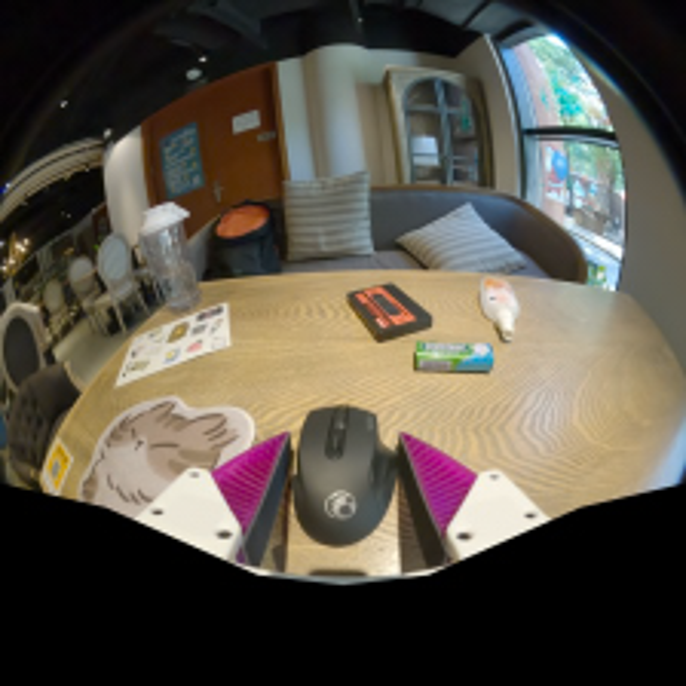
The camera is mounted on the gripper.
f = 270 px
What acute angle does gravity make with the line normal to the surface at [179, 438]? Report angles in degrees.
1
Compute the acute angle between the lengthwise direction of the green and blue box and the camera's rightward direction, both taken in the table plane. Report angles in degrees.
12
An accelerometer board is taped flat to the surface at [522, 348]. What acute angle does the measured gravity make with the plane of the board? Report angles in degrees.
90
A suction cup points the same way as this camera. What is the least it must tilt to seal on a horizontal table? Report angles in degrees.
54
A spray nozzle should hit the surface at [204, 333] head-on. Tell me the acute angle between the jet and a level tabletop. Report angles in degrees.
89
